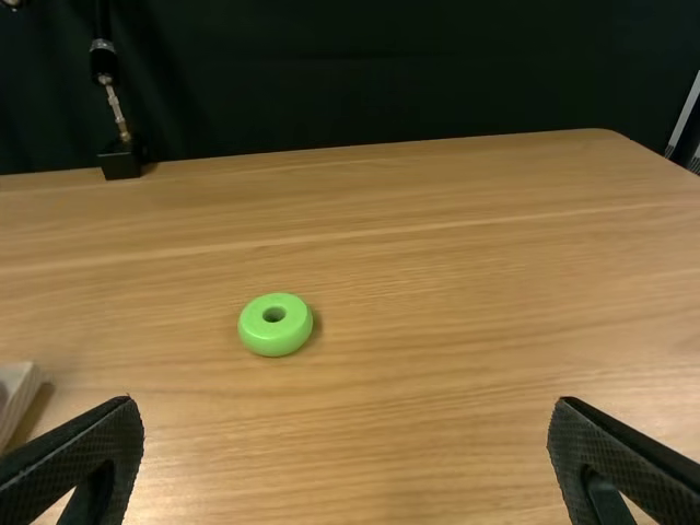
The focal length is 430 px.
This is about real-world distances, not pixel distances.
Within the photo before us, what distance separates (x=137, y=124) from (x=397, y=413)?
0.64 metres

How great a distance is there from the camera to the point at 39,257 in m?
0.41

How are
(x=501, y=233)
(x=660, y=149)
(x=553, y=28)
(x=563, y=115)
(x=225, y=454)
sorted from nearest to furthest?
(x=225, y=454), (x=501, y=233), (x=553, y=28), (x=563, y=115), (x=660, y=149)

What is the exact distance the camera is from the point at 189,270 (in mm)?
384

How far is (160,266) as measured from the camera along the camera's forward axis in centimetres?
39.0

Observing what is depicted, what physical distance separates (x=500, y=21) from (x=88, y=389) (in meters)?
0.69

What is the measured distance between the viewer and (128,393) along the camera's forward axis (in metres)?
0.28

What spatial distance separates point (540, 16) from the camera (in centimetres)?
62.7

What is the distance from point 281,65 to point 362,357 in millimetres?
516

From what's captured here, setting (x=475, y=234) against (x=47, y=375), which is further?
(x=475, y=234)

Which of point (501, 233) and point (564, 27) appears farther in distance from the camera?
point (564, 27)

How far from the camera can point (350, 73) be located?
2.150 feet

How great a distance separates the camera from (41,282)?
14.87 inches

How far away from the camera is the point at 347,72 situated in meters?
0.65

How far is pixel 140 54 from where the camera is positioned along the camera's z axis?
24.33 inches

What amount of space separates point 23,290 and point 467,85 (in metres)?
0.65

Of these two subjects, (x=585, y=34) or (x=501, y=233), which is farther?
(x=585, y=34)

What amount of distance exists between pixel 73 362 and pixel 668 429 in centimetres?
38.5

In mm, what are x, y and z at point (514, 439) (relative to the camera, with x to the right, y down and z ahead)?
(98, 100, 241)

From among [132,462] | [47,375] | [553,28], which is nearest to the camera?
[132,462]

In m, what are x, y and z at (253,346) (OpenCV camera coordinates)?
(-0.062, 0.056, 0.292)

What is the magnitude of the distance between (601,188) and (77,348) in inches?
21.05

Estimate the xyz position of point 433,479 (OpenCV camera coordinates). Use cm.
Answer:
(4.8, 11.5, 22.5)
